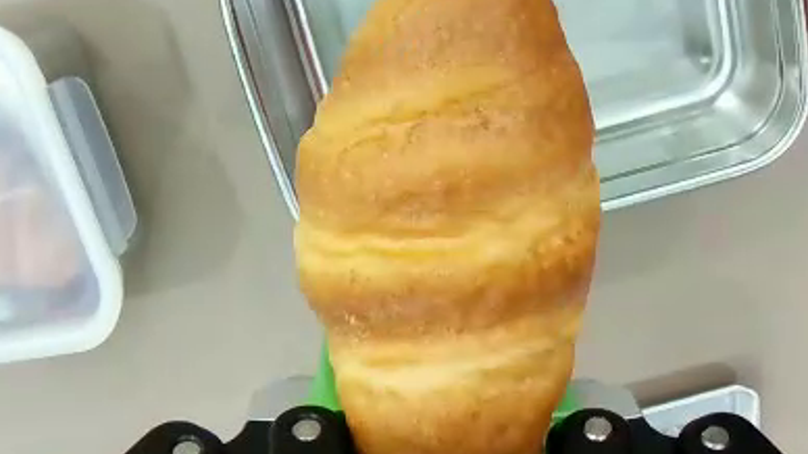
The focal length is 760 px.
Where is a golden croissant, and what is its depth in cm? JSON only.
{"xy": [452, 238], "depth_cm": 10.2}
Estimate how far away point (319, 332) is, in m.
0.33
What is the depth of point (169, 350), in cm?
33.7
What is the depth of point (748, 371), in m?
0.34
